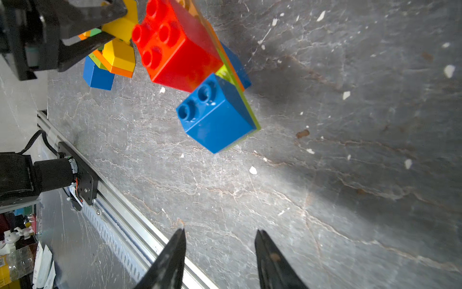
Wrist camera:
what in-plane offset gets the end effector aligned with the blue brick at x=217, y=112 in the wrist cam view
0.3cm left, 6.3cm up.
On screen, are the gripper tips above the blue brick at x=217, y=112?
No.
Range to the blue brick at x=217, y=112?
8.7cm.
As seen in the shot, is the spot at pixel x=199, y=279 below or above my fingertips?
Below.
